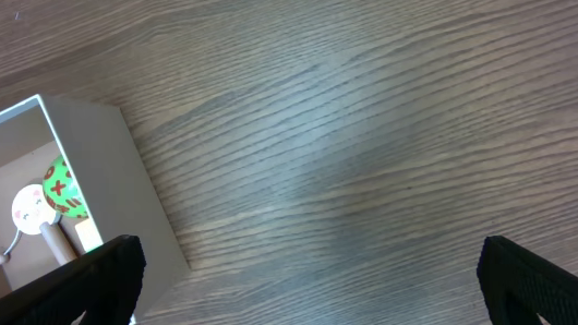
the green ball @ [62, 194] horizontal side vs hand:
left
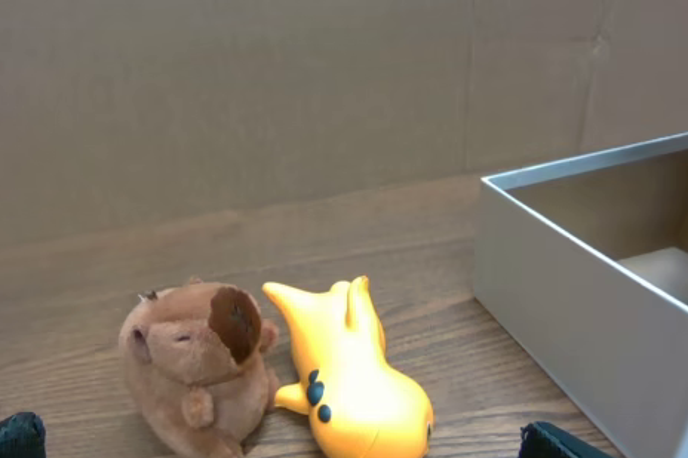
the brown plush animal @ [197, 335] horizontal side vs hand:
left
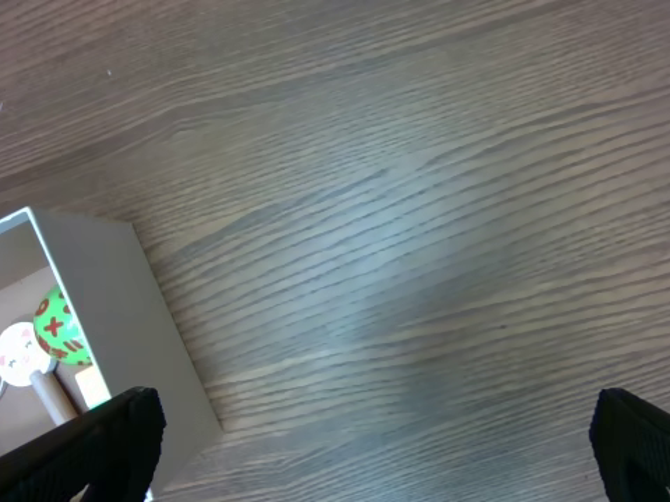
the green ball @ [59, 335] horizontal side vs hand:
left
